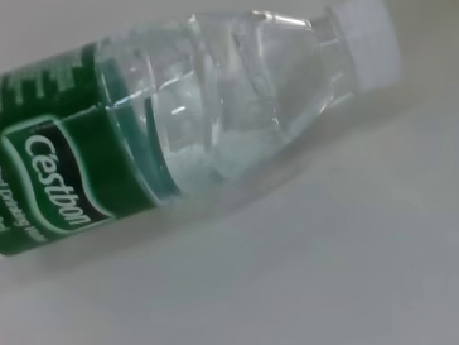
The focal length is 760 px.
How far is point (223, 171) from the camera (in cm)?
26.5
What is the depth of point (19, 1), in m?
0.340
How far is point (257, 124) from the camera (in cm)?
26.0
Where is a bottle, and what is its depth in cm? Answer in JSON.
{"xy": [133, 121], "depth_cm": 24.5}
